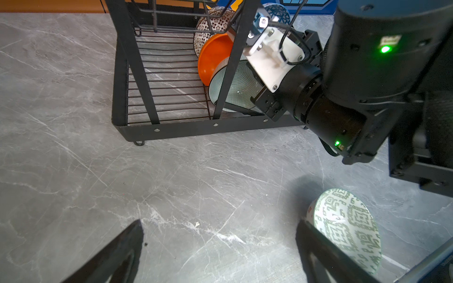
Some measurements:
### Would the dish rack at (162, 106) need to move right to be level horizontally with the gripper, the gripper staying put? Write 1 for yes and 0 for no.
1

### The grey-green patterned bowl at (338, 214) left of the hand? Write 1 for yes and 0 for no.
0

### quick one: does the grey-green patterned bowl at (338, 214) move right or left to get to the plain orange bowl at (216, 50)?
left

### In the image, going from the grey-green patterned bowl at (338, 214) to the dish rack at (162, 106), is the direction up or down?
up

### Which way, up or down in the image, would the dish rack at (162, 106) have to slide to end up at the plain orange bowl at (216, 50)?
up

